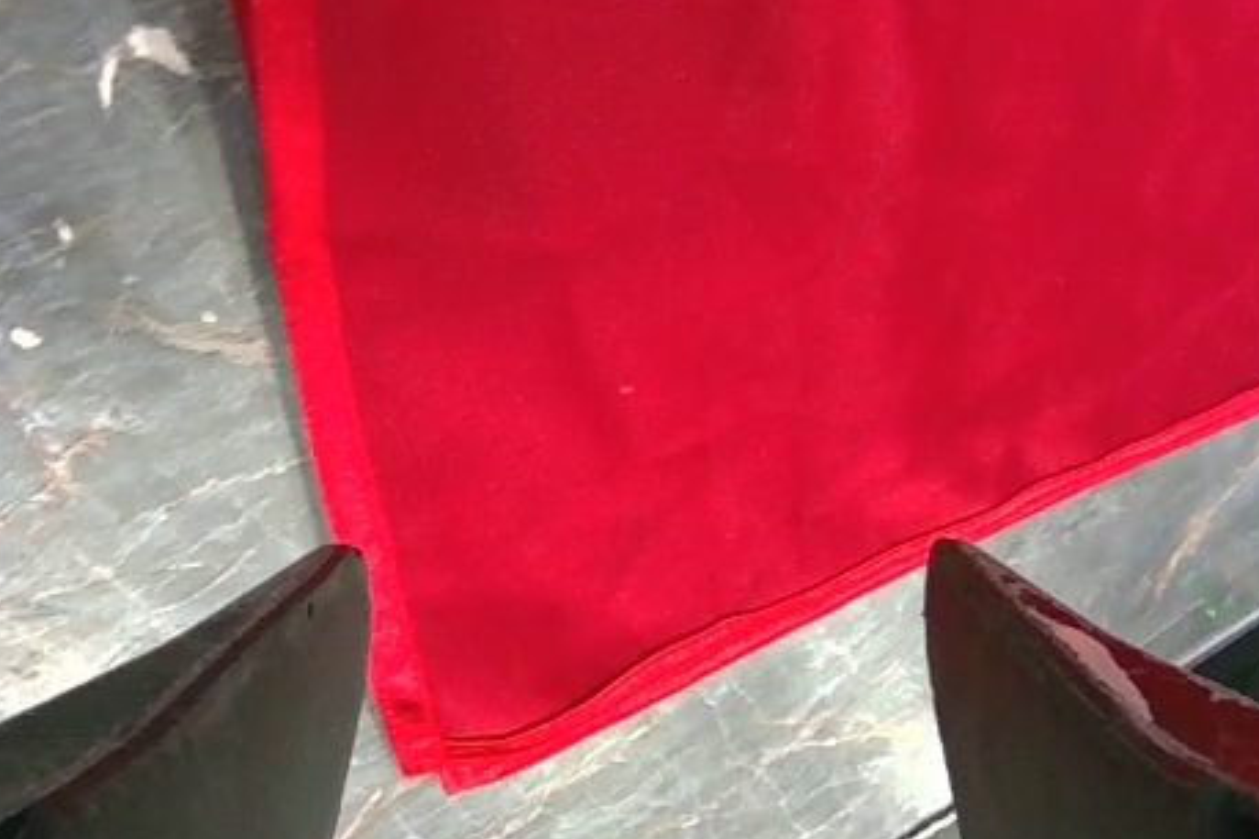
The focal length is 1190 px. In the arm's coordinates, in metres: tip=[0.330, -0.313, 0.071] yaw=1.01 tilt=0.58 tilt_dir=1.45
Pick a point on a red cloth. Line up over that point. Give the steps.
Red cloth: pixel (900, 116)
Where the gripper would land: (453, 342)
Offset right in the image ≈ 0.088 m
Offset up in the image ≈ 0.019 m
Image right, in the arm's axes = (cos(yaw), sin(yaw)) = (cos(1.01), sin(1.01)) = (0.532, 0.847)
Image up, in the arm's axes = (-sin(yaw), cos(yaw)) = (-0.847, 0.532)
Move = offset right × image right + offset up × image up = 0.088 × (0.532, 0.847) + 0.019 × (-0.847, 0.532) = (0.031, 0.085) m
New position = tip + move = (0.330, -0.313) + (0.031, 0.085) = (0.361, -0.228) m
Distance to move = √(0.031² + 0.085²) = 0.090 m
Already lined up (within 0.02 m)? 0.090 ≥ 0.02, so no
